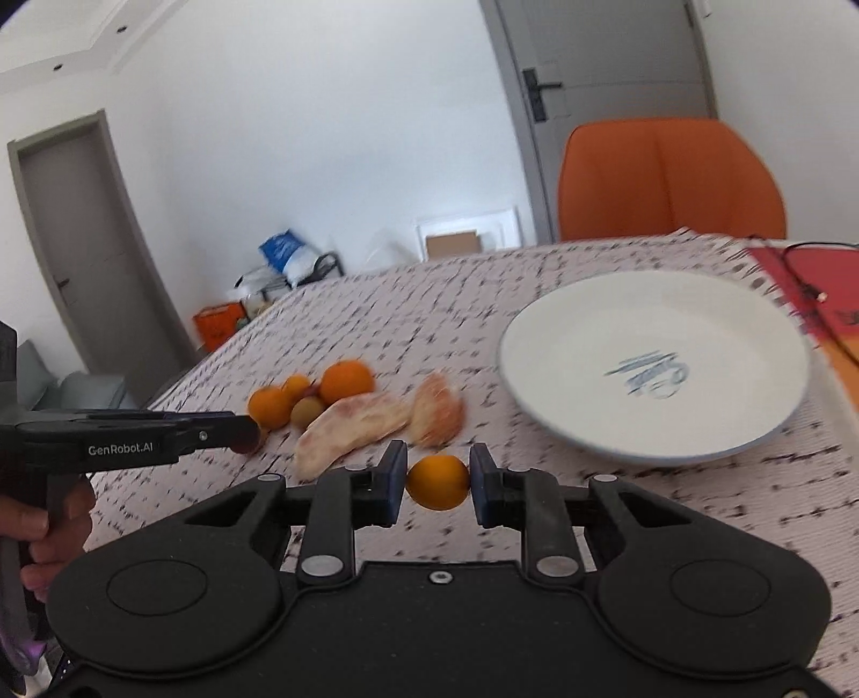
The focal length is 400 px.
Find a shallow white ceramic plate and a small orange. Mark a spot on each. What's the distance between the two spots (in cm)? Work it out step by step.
Shallow white ceramic plate: at (642, 366), depth ~ 25.2 cm
Small orange: at (436, 483), depth ~ 11.6 cm
Gap across the image ~ 14.3 cm
Depth gap = 25.2 - 11.6 = 13.6 cm
Total distance = sqrt(gap across the image**2 + depth gap**2) = sqrt(14.3**2 + 13.6**2) = 19.7 cm
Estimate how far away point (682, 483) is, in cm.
17.3
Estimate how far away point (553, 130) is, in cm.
141.3
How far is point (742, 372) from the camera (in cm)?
20.6
